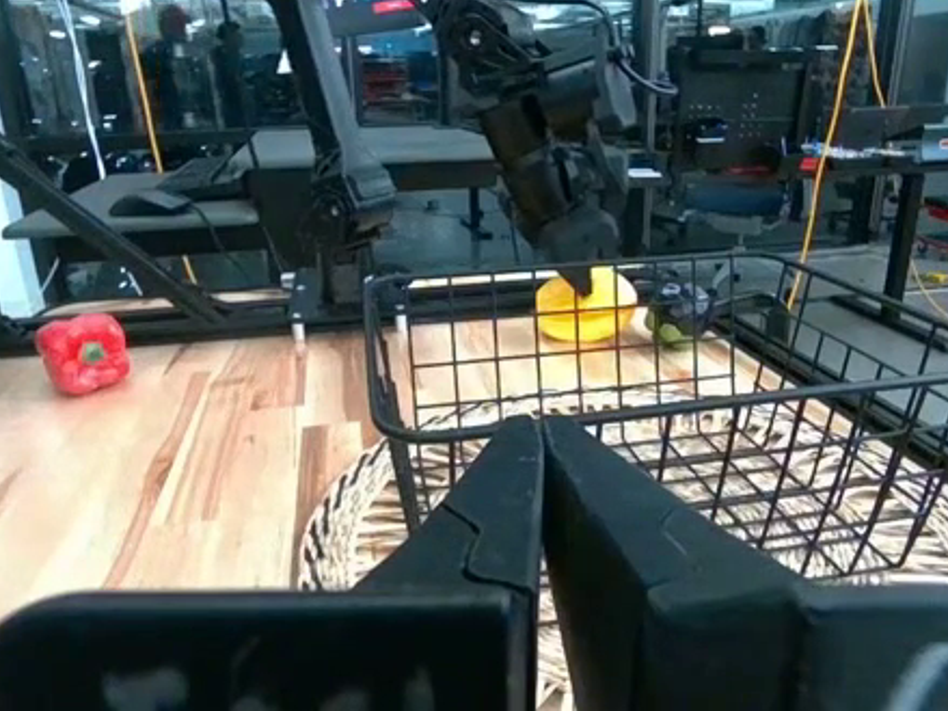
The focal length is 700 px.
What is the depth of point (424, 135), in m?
1.358
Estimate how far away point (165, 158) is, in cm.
357.4
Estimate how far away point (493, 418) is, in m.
0.545
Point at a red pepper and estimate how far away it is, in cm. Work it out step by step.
Position in the image: (80, 342)
Edge pixels: (72, 318), (96, 389)
Apparent size = √((96 - 72)² + (389 - 318)²) = 75 px
Real size ≈ 6.5 cm
Depth = focal length × real size / apparent size = 700 × 6.5 / 75 = 60.7 cm
